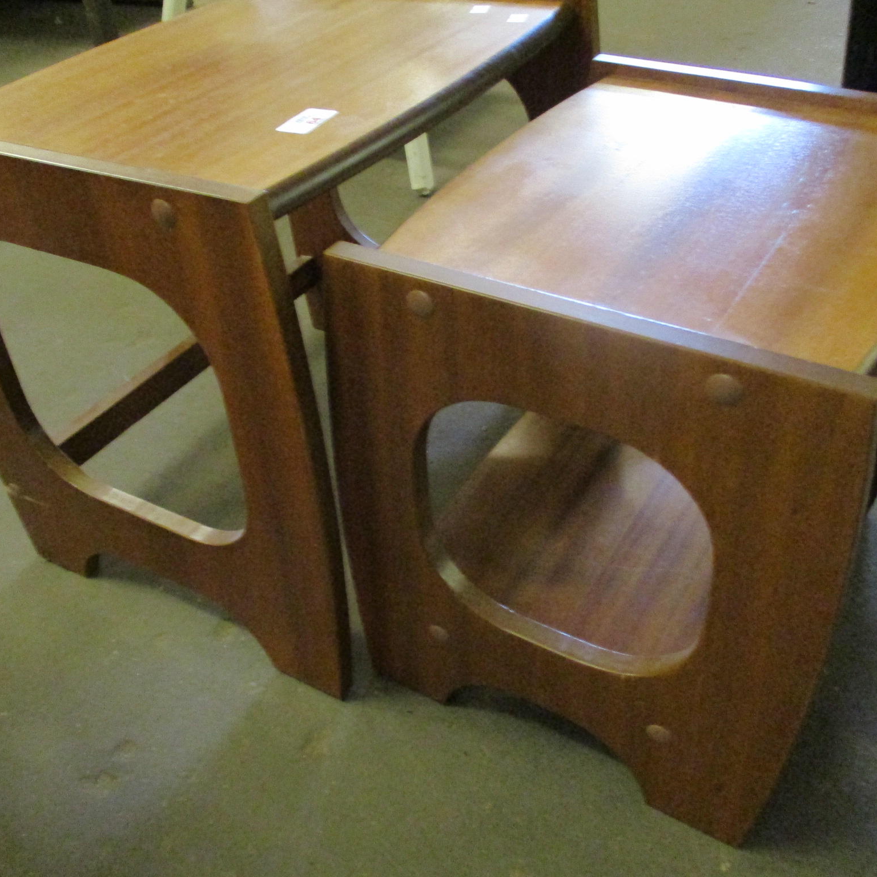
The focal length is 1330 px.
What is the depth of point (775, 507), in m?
0.711
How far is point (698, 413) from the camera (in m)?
0.708
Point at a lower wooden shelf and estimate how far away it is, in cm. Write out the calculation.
Pixel: (583, 546)
Opposite edges: (476, 469), (700, 626)
Span in pixels = √((700 − 476)² + (626 − 469)²) = 274 px
True span ≈ 19.9 cm
Distance = focal length × true span / span in pixels = 1330 × 19.9 / 274 = 96.6 cm
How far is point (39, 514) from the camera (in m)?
1.081
